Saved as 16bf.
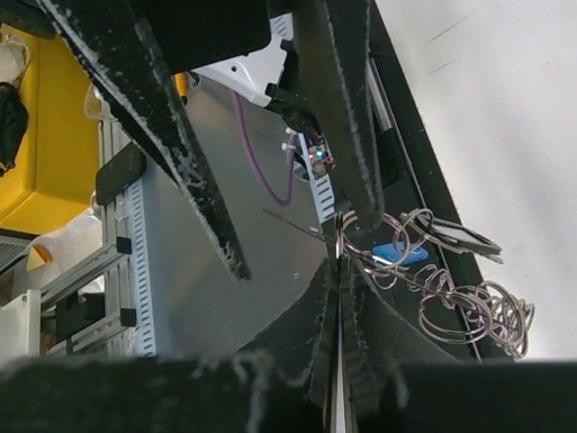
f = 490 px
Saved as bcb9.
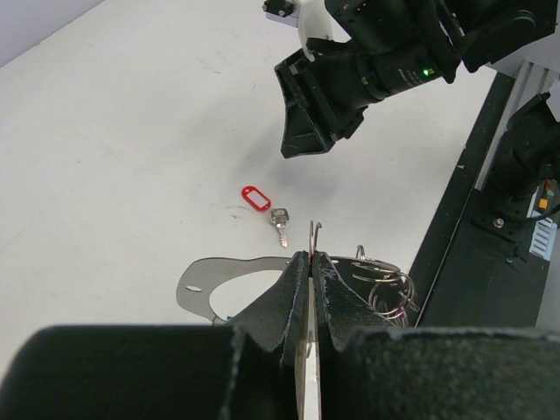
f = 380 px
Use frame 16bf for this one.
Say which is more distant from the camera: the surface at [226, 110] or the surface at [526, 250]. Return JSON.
{"estimate": "surface at [226, 110]"}
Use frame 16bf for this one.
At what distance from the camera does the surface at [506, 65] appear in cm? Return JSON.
{"estimate_cm": 47.5}
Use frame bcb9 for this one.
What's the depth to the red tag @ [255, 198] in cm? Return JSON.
{"estimate_cm": 52.7}
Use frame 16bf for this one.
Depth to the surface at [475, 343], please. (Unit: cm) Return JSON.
{"estimate_cm": 43.7}
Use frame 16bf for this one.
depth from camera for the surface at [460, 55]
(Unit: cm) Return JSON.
{"estimate_cm": 51.3}
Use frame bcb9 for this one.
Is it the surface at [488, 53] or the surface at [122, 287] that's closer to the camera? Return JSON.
{"estimate": "surface at [488, 53]"}
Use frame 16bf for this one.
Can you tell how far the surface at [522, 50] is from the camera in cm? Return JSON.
{"estimate_cm": 46.7}
